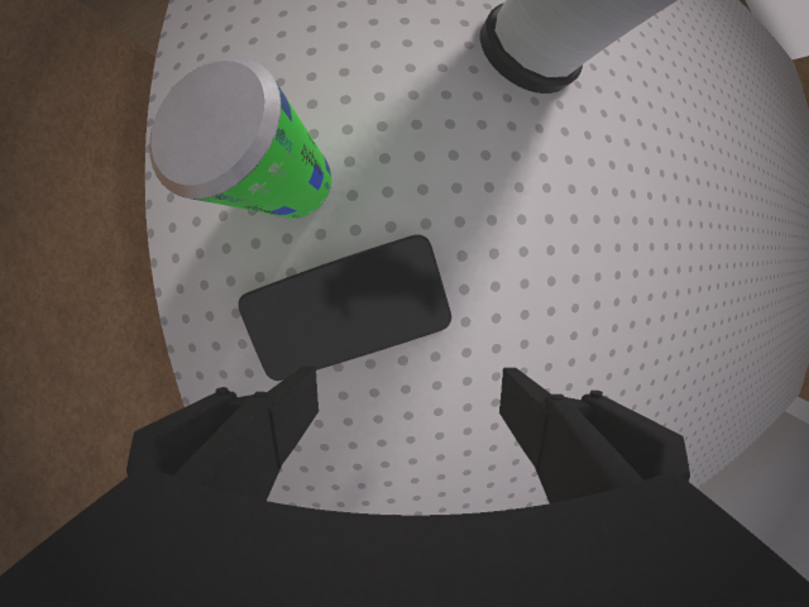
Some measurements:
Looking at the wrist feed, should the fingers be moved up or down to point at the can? up
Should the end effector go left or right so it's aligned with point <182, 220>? left
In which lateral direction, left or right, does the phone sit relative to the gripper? left
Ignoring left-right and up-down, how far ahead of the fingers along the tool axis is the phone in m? ~0.085 m
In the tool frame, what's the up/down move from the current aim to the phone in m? up by 0.029 m
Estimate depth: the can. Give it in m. ~0.080 m
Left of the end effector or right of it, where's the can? left
